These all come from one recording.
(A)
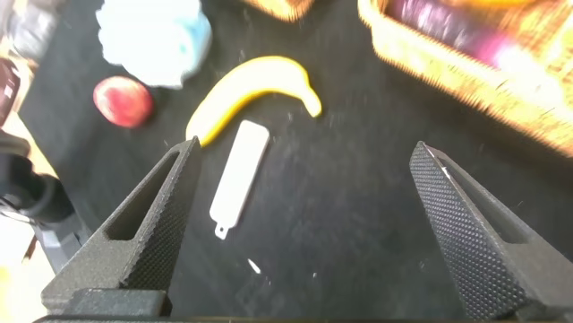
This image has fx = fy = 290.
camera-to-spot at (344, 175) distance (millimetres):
302
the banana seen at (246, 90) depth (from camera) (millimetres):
341
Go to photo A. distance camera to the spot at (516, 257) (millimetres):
71
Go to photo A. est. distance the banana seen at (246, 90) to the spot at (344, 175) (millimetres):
150
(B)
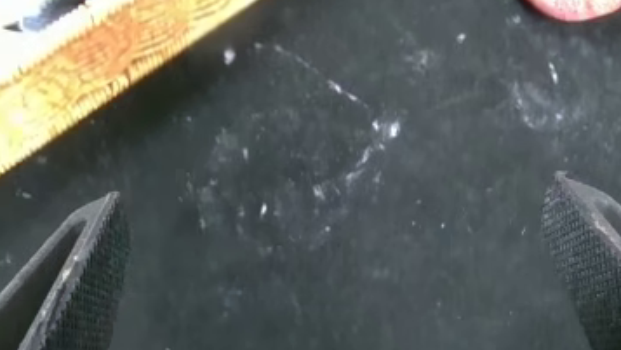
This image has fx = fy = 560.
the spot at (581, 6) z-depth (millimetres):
302
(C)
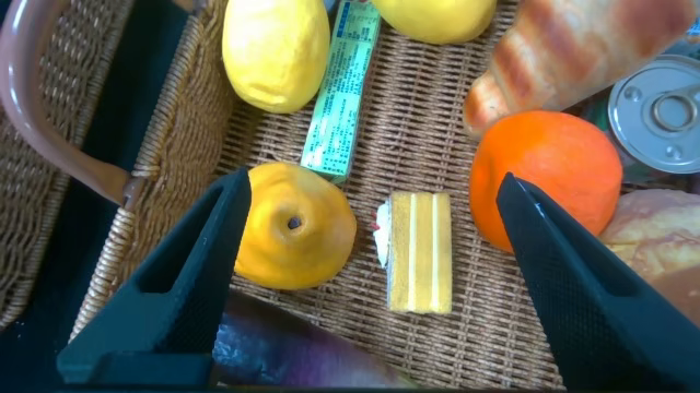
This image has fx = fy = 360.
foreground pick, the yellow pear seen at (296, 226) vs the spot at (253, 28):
yellow pear seen at (296, 226)
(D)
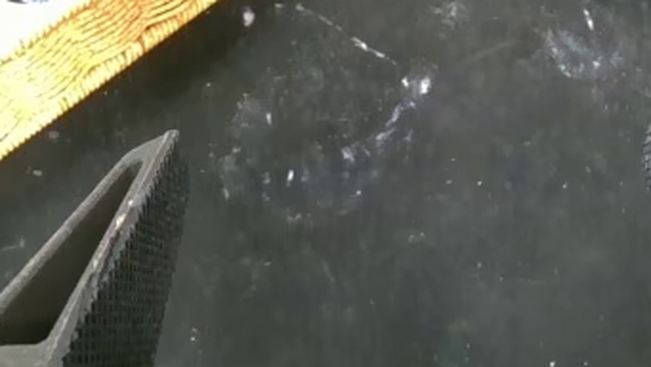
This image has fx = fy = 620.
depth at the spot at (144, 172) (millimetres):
100
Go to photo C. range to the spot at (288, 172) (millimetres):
168
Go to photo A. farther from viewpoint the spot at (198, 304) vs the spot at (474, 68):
spot at (198, 304)
